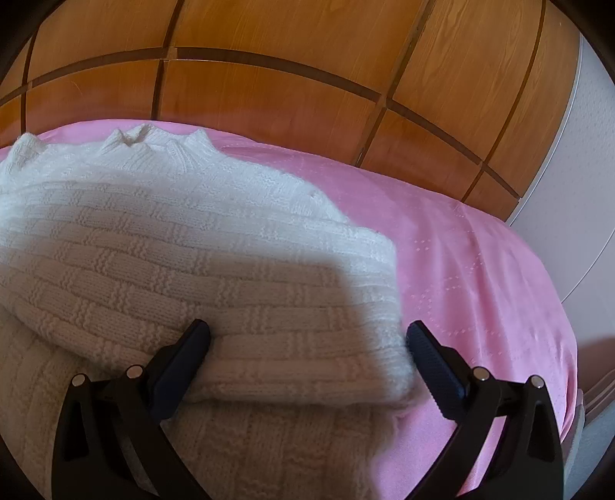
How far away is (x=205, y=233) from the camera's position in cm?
15.0

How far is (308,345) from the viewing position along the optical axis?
0.112m

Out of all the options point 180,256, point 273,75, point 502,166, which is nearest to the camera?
point 180,256

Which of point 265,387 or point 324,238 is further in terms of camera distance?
point 324,238

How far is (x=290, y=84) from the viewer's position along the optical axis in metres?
0.351

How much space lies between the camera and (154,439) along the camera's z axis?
0.039m

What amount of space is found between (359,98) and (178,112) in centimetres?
35.2

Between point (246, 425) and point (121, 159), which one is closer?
point (246, 425)

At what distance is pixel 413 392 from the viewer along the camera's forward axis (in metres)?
0.101

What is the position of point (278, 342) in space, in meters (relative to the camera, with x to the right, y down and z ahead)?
(-0.014, 0.038, 0.111)

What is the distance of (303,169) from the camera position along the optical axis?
1.049 ft

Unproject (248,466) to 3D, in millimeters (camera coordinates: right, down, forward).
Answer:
(-26, 89, 75)

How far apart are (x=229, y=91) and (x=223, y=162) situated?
9.98 inches

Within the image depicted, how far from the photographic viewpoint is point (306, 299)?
0.444 feet

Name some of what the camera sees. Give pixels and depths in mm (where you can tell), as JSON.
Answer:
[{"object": "small white knit sweater", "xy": [162, 239], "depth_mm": 132}, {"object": "white wall", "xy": [577, 192]}, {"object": "pink sheet", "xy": [481, 269], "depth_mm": 298}]

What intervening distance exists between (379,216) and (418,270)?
0.291 ft

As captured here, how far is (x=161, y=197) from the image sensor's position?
157 millimetres

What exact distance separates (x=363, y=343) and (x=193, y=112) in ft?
1.540
